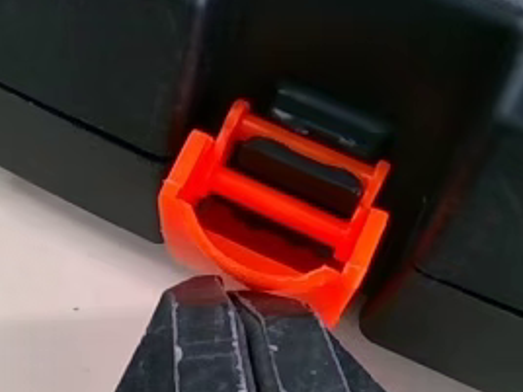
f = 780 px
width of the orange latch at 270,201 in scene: 2.8 cm
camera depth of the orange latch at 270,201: 10.1 cm
